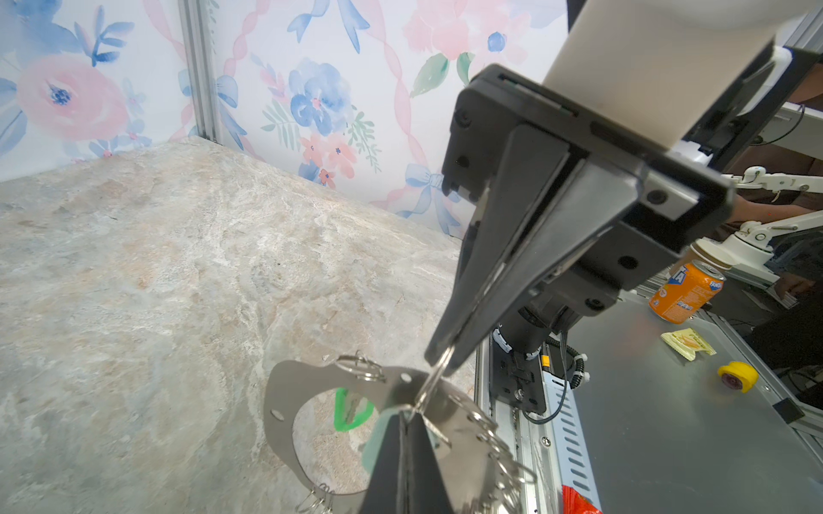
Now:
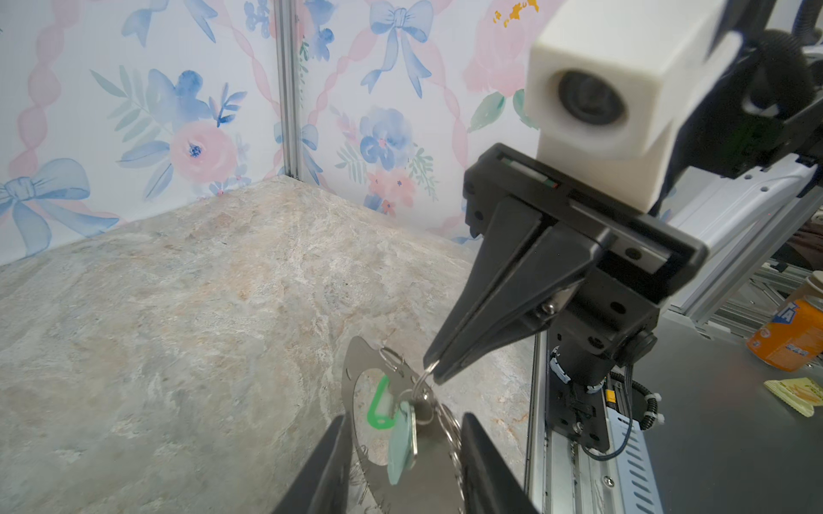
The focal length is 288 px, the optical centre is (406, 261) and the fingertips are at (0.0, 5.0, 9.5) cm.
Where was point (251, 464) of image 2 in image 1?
[157, 491]
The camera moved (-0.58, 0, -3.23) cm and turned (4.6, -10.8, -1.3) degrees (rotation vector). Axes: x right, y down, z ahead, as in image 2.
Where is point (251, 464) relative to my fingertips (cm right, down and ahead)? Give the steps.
In image 1: (157, 491)
Lens distortion: small
Corrected for the turn = (157, 491) rotated by (-4.6, 10.8, 1.3) degrees = (223, 492)
Disparity in x = 223 − 251 = -28 px
Pixels from centre = 223 − 406 = -183 px
Depth = (focal length × move right − pixels from centre × move ahead) ÷ disparity = (288 × (-0.58) − (-183) × (-3.23)) ÷ (-28) = (-167.04 − 591.09) ÷ (-28) = -758.13 ÷ (-28) = 27.1 cm
Right of the camera ≈ -14.5 cm
Down from the camera ≈ 18.0 cm
From the fingertips = (right, down, depth) − fingertips = (-14.5, 18.0, 27.1) − (0.0, 5.0, 9.5) = (-14.5, 13.0, 17.6) cm
If I closed now, would that point be between the fingertips? no
